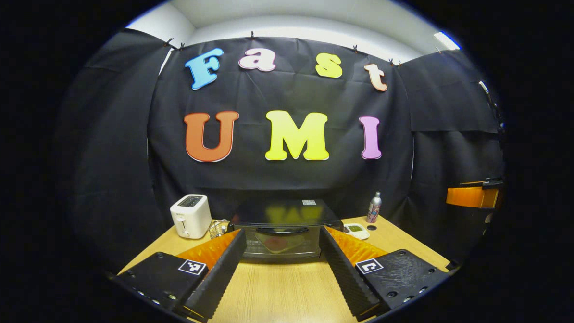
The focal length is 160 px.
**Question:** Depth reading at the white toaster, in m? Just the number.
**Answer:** 0.451

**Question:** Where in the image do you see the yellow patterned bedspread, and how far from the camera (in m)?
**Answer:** Not in view.

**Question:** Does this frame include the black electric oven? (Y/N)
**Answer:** Y.

